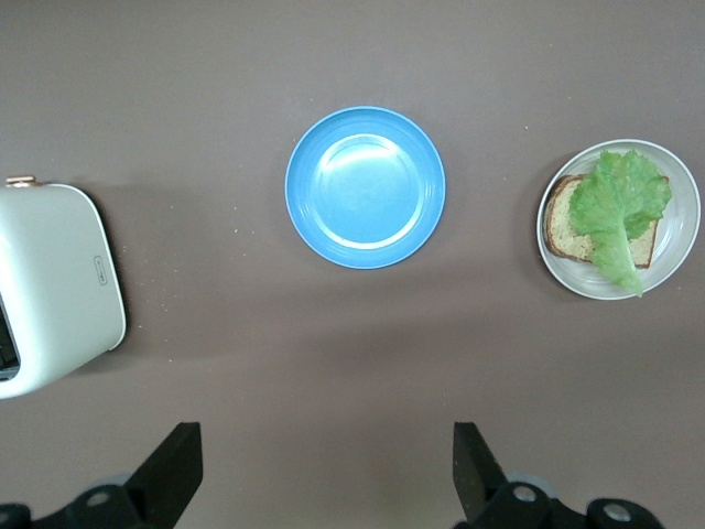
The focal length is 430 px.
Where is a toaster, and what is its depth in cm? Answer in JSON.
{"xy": [60, 289], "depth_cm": 47.3}
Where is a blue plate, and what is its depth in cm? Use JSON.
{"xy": [366, 179], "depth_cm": 54.5}
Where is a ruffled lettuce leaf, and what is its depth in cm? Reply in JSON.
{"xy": [615, 203], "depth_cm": 49.9}
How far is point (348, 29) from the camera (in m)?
0.52
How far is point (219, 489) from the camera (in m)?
0.65
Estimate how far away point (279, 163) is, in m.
0.55
